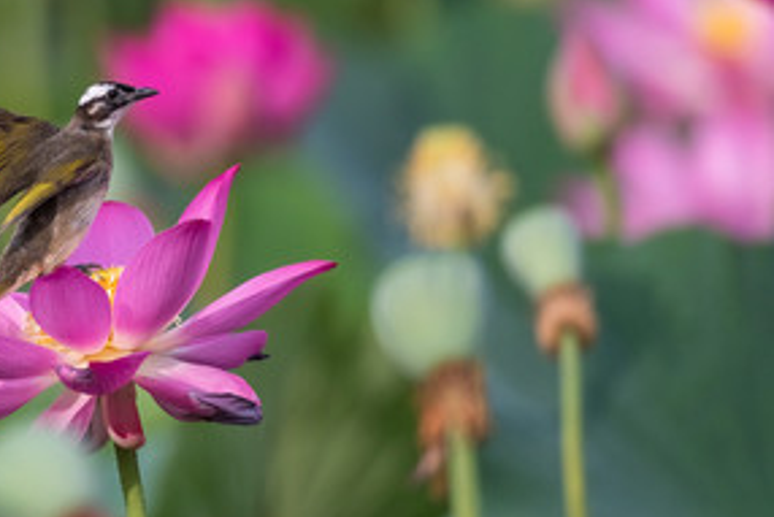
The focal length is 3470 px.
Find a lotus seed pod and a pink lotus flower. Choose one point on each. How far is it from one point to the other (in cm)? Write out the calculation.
Lotus seed pod: at (428, 309), depth ≈ 210.9 cm
Pink lotus flower: at (104, 331), depth ≈ 172.1 cm
Difference across the image ≈ 20.4 cm
Depth difference = 210.9 - 172.1 = 38.8 cm
Straight-line distance = sqrt(difference across the image^2 + depth difference^2) = sqrt(20.4^2 + 38.8^2) = 43.8 cm
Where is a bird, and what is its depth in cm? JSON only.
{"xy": [25, 171], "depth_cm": 176.5}
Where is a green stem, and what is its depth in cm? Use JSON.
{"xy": [572, 445], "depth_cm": 214.6}
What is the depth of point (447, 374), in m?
2.11
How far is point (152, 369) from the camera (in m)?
1.75
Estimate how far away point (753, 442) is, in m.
2.52
